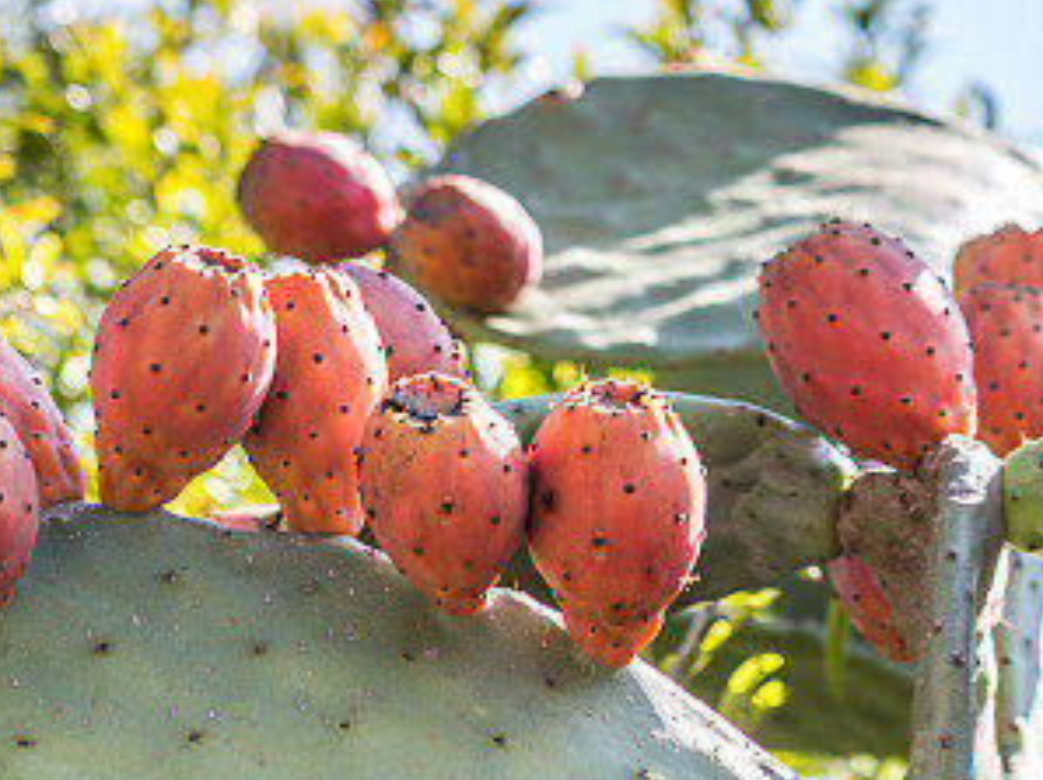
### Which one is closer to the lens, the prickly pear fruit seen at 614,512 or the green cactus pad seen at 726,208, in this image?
prickly pear fruit

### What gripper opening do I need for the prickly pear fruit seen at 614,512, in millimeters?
40

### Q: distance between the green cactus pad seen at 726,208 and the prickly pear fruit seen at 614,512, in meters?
0.440

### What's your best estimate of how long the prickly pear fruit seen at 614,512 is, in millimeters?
66

